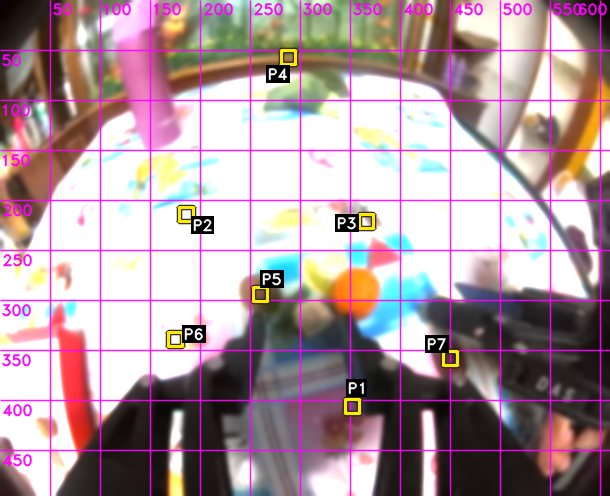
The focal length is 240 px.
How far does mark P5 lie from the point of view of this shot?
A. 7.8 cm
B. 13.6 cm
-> B.
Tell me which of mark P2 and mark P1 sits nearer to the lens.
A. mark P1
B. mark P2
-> A.
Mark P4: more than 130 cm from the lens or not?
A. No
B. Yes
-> A.
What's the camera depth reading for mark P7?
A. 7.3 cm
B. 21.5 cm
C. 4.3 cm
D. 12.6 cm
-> D.
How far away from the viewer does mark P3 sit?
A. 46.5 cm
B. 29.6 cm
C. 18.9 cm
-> C.
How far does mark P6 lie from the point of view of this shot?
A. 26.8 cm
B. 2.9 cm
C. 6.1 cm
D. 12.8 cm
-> D.
